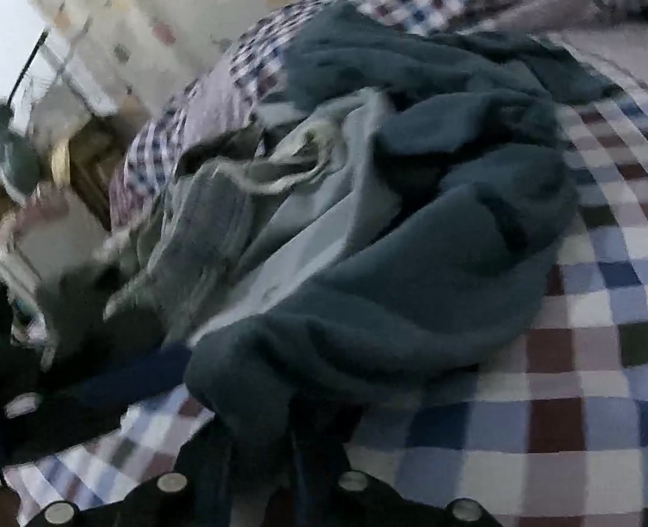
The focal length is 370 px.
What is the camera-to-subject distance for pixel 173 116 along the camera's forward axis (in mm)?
982

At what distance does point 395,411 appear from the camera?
0.498 ft

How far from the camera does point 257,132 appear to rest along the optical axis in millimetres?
456

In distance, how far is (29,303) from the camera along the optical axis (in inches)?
48.99

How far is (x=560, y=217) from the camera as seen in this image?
7.66 inches

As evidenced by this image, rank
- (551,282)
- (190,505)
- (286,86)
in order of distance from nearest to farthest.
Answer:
(190,505)
(551,282)
(286,86)

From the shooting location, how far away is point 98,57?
1297mm

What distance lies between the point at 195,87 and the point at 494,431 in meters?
1.204

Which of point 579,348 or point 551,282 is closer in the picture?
point 579,348

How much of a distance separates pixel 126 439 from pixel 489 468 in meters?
0.236

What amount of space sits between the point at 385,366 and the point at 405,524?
7.8 cm

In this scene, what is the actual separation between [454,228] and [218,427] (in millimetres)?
130

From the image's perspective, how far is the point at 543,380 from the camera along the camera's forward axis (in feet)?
0.469

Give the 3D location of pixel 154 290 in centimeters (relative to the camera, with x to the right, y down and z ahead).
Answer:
(-14.3, 2.1, 29.6)

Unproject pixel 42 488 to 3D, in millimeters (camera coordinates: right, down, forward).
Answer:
(-246, 196, 218)

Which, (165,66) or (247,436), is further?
(165,66)

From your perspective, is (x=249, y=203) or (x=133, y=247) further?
(x=133, y=247)

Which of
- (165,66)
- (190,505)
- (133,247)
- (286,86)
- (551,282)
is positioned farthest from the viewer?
(165,66)

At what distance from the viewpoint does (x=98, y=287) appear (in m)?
0.345

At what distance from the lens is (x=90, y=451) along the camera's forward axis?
0.228 meters

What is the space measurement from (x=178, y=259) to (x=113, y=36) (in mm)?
1551

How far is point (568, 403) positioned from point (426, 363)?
6.6 centimetres

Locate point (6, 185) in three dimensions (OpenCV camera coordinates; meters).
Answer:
(-1.401, -0.424, 1.226)
